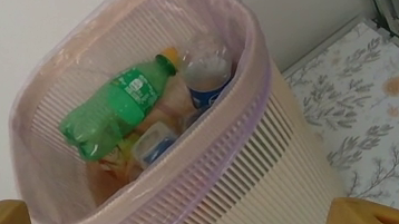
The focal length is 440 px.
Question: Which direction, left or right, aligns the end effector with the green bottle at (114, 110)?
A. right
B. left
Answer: B.

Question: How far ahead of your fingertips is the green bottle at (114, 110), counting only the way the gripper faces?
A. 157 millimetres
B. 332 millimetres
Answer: B.

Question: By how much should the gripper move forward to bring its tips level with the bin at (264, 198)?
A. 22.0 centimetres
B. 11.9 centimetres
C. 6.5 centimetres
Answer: A.

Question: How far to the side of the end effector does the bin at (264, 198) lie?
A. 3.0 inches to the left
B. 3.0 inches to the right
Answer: B.

